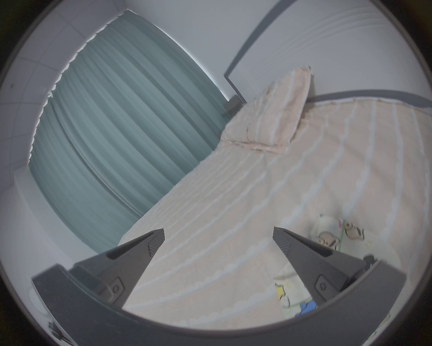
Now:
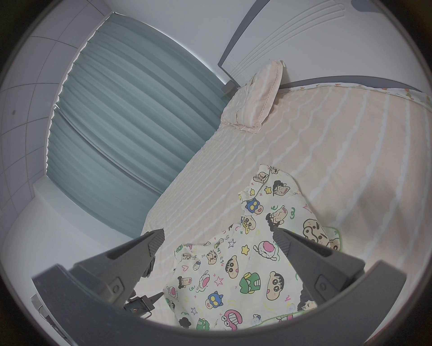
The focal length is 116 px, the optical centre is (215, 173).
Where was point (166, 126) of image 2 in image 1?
[156, 139]
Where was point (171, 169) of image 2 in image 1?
[155, 189]
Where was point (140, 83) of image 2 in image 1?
[136, 86]
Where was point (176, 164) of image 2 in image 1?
[162, 185]
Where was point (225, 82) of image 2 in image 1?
[228, 98]
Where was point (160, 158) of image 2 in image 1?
[144, 174]
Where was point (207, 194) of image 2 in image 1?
[198, 248]
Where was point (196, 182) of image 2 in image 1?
[182, 218]
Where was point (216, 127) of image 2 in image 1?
[213, 147]
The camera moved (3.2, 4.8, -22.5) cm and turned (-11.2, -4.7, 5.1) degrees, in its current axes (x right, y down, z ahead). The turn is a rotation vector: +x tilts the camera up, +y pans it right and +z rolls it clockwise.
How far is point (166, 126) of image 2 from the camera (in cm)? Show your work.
Match in image 1: (156, 139)
Lens distortion: too large to triangulate
Estimated depth ≈ 132.2 cm
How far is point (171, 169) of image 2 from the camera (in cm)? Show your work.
Match in image 1: (155, 189)
Lens distortion: small
Corrected for the turn = (155, 189) rotated by (11.2, 4.7, -5.1) degrees = (168, 171)
Disparity in x = 168 − 171 = -3 px, too small to triangulate
Estimated depth ≈ 157.4 cm
